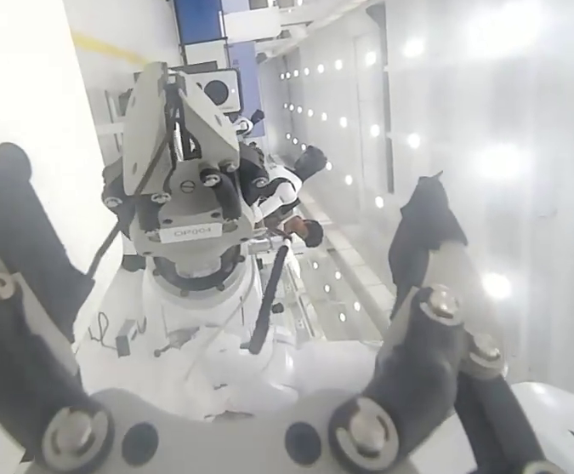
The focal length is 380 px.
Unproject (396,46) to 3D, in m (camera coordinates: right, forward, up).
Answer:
(1.594, 5.532, 2.873)

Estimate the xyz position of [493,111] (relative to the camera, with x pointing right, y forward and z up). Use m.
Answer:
(2.236, 4.405, 1.439)

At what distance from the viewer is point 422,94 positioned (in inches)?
208.60

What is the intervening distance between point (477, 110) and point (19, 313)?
5254 millimetres

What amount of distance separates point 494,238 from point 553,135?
1348mm

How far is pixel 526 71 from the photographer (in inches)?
156.08

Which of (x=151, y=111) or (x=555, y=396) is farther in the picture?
(x=555, y=396)

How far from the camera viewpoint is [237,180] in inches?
7.57

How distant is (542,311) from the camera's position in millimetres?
4566

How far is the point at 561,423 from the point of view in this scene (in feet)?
1.364

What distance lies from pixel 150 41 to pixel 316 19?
3.522 m

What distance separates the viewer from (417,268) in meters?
0.102

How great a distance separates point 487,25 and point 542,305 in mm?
3019

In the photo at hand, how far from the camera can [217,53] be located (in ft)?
17.625

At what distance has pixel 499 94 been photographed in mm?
4296

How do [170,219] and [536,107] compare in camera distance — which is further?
[536,107]

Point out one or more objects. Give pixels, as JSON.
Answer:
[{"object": "thin black zip tie", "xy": [105, 248]}]

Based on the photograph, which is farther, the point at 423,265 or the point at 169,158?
the point at 169,158
